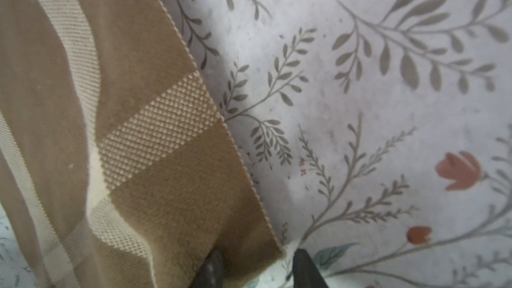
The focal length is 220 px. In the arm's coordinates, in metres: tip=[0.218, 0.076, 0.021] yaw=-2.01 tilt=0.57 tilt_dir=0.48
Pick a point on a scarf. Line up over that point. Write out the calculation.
Scarf: at (147, 181)
Where the gripper would land: (267, 252)
Gap right in the picture ≈ -0.049 m
Gap up in the picture ≈ 0.030 m
Picture right, in the arm's axes = (cos(yaw), sin(yaw)) = (cos(-2.01), sin(-2.01)) = (-0.425, -0.905)
Picture up, in the arm's axes = (-sin(yaw), cos(yaw)) = (0.905, -0.425)
Move = gap right × picture right + gap up × picture up = -0.049 × (-0.425, -0.905) + 0.030 × (0.905, -0.425) = (0.048, 0.032) m
New position = tip + move = (0.218, 0.076) + (0.048, 0.032) = (0.266, 0.108) m
Length of the move = √(0.048² + 0.032²) = 0.058 m
Already lined up (within 0.02 m)? 0.058 ≥ 0.02, so no
